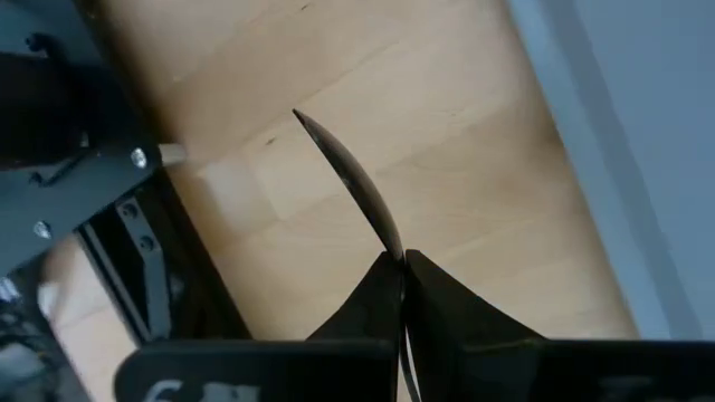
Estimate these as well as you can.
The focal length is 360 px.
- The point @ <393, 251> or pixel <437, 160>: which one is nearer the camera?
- The point @ <393, 251> is in front.
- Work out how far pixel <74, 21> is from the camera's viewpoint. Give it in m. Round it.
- 0.19 m, roughly.
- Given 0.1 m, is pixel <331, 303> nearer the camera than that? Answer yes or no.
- no
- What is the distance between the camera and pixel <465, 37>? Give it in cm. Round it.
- Roughly 15 cm.
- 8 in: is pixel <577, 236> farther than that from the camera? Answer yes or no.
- no
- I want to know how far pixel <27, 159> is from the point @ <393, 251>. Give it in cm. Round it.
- ~20 cm
